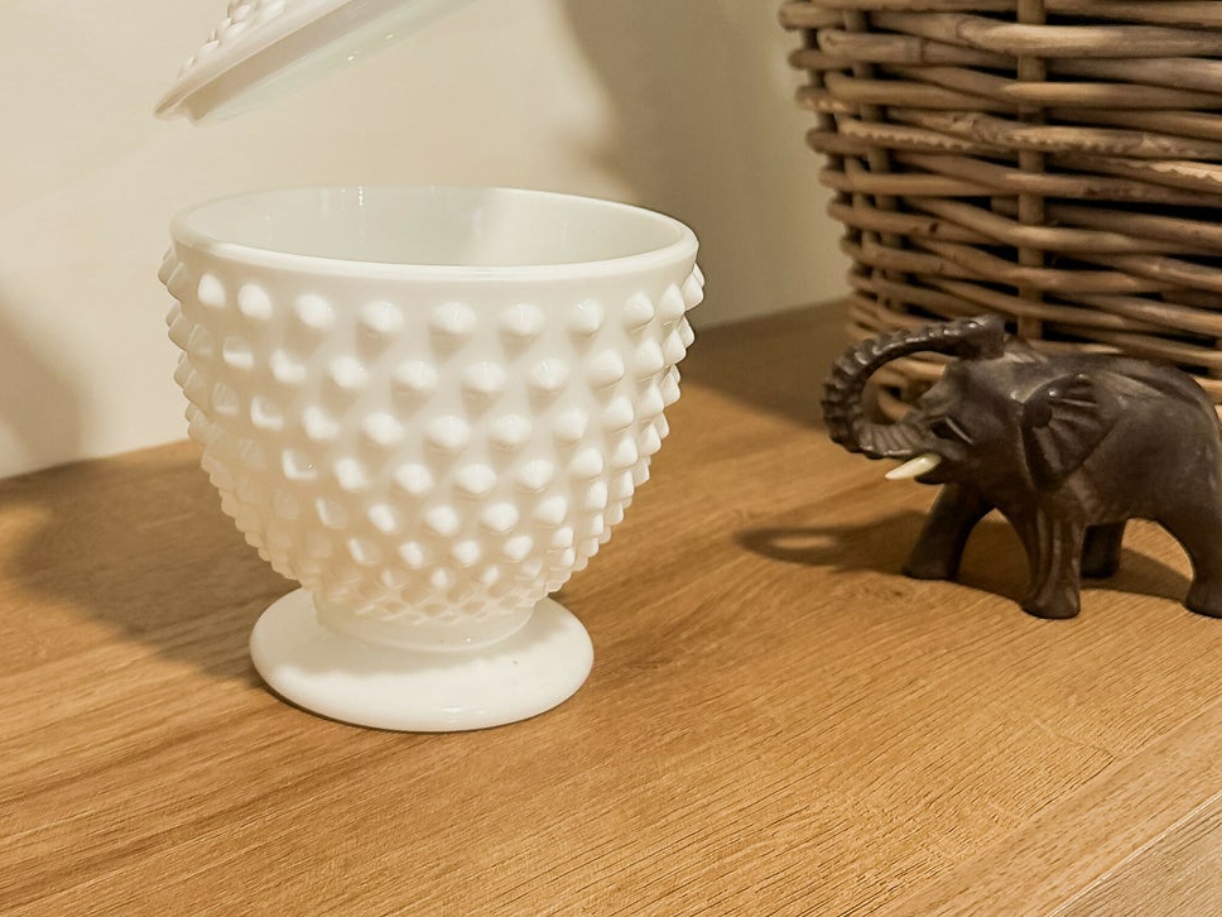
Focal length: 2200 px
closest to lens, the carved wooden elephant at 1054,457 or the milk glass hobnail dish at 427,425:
The milk glass hobnail dish.
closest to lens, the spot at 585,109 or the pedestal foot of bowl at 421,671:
The pedestal foot of bowl at 421,671.
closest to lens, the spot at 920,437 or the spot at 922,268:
The spot at 920,437.
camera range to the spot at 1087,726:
48.3 centimetres.
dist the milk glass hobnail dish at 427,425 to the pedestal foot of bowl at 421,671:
6.7 centimetres.
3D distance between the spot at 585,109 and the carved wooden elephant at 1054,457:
26.7 centimetres.
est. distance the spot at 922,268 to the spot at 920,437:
9.9 centimetres.
